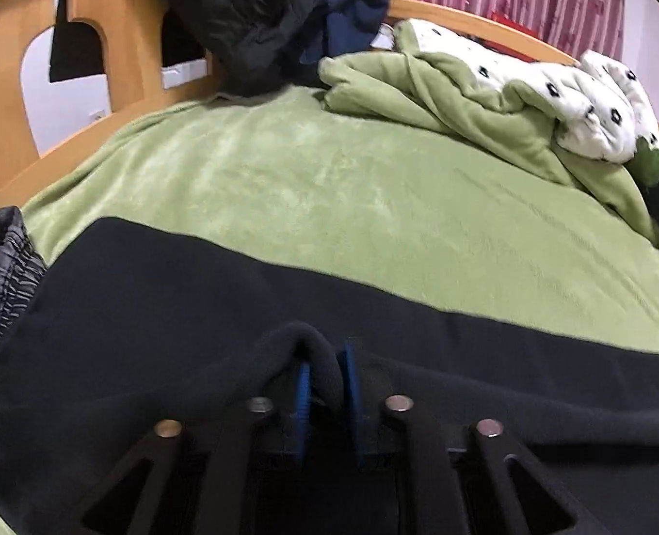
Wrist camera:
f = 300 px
Could you estimate how far the green bed blanket @ (332, 187) is from the camera? Give it in millimetres.
=> 276 mm
I want to know how far the spot at pixel (244, 177) is from the camera. Give it in millimetres.
=> 276 mm
What depth would a depth sensor at the camera report for the spot at pixel (497, 148)? Give it in millimetres.
=> 377 mm
Give me the range from the camera to the spot at pixel (153, 174). Give it in millimetres.
=> 276 mm
The spot at pixel (240, 236) vs the spot at pixel (197, 118), which is nearer the lens?
=> the spot at pixel (240, 236)
So which is further, the spot at pixel (311, 44) or the spot at pixel (143, 268)?
=> the spot at pixel (311, 44)
I need the actual distance from the green bed blanket @ (332, 187) to the spot at pixel (143, 268), not the on-screen one. Give it in millimetres.
=> 182 mm
